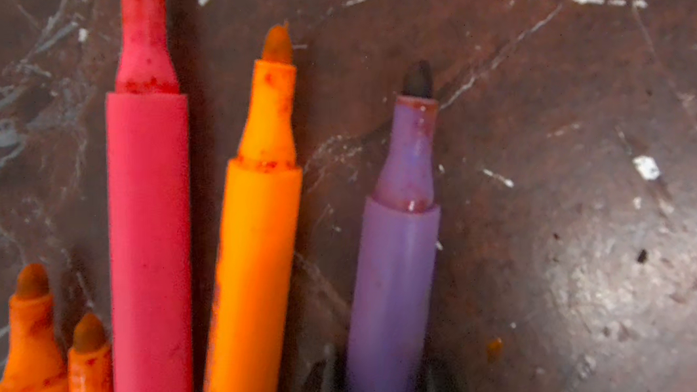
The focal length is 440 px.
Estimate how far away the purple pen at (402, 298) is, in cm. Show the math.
Actual size ≈ 1.5 cm
Opposite edges: (354, 293), (428, 302)
Size in pixels = √((428 - 354)² + (302 - 293)²) = 75 px
Distance from the camera = focal length · actual size / size in pixels = 440 · 1.5 / 75 = 8.8 cm
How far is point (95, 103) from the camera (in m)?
0.102
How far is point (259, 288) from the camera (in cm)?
8.9
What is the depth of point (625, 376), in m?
0.092
